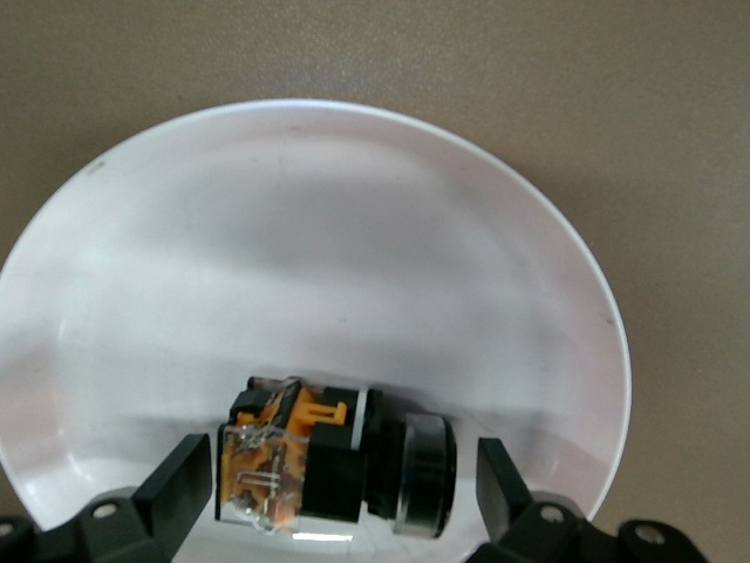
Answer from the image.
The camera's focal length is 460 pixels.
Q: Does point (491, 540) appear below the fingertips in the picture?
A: Yes.
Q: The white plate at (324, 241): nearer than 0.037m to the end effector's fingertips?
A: No.
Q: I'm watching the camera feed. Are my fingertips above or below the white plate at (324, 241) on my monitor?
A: Below.
